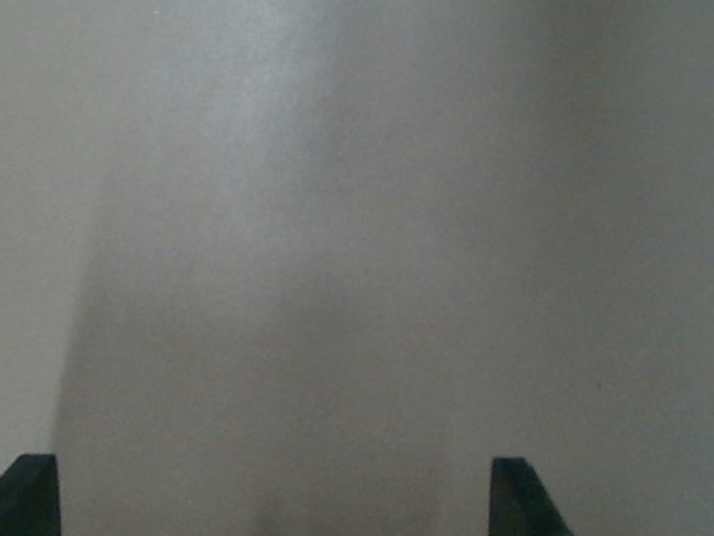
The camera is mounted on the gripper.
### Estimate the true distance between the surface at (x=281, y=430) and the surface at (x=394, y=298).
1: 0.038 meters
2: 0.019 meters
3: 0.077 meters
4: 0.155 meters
3

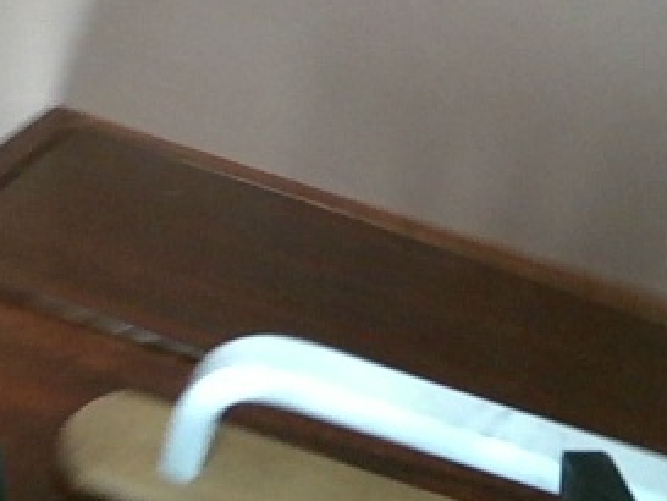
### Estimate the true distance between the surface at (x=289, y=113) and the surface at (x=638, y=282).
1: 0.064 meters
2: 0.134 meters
2

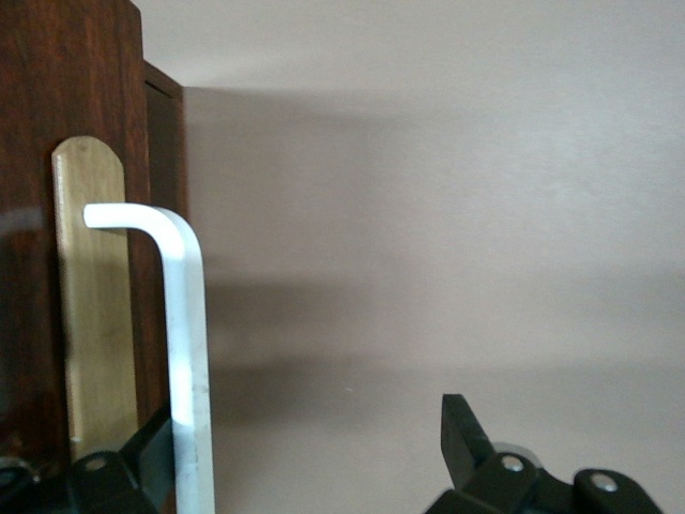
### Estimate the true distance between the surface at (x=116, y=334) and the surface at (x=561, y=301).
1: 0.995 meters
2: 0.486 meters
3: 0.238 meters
3

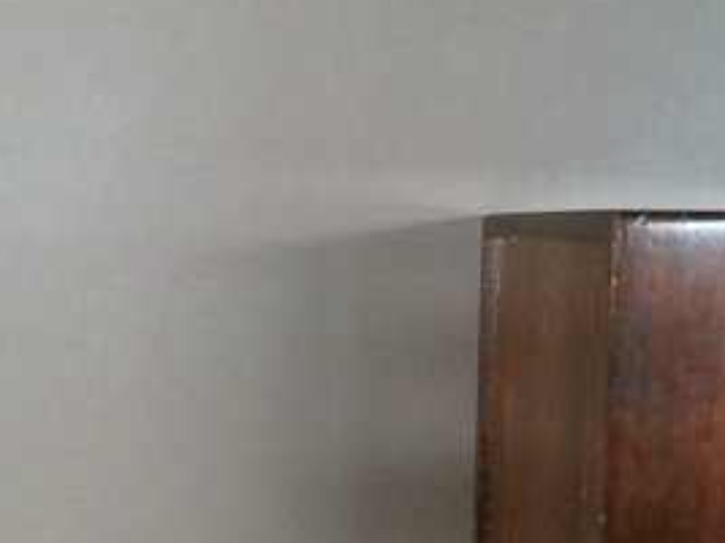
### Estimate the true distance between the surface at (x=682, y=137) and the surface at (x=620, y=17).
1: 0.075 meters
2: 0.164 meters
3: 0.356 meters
1

